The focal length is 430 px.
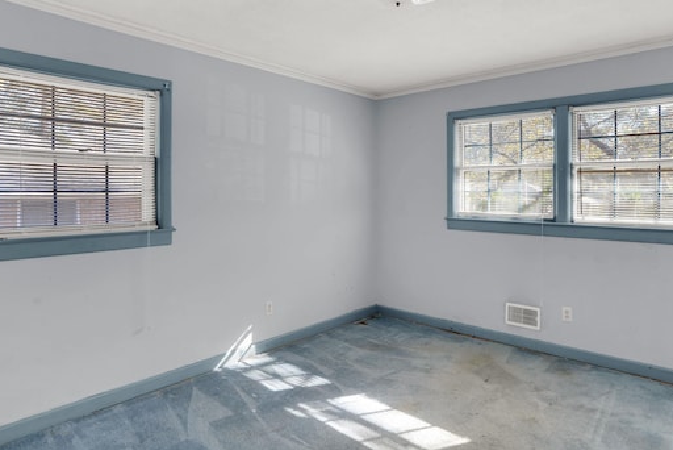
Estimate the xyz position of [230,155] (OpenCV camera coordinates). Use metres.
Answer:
(-0.88, -0.58, 3.60)

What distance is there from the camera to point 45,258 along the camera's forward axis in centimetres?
271

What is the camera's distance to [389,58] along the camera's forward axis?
3.64 meters

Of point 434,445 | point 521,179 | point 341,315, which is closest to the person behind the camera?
point 434,445

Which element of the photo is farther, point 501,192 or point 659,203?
point 501,192

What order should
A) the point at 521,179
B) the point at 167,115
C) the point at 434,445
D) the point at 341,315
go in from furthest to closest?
1. the point at 341,315
2. the point at 521,179
3. the point at 167,115
4. the point at 434,445

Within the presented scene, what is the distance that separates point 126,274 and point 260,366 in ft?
4.32

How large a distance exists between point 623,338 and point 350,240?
2.64 m

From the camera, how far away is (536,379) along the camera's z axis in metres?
3.36

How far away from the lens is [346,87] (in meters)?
4.59

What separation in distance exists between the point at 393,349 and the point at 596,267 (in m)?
1.86

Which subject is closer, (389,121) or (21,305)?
(21,305)

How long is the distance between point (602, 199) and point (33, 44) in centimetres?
422

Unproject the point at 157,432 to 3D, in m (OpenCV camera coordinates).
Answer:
(-1.08, 1.24, 2.70)

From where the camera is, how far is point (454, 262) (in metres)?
4.46

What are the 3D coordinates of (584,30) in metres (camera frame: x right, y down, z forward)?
(1.75, -1.37, 2.98)

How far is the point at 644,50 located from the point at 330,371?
137 inches

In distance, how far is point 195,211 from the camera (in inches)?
134

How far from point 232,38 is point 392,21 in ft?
3.95

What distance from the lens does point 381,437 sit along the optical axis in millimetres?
2626

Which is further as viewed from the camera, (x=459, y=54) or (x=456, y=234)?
(x=456, y=234)

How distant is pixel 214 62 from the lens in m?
3.45

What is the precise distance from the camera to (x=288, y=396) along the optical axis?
314 cm
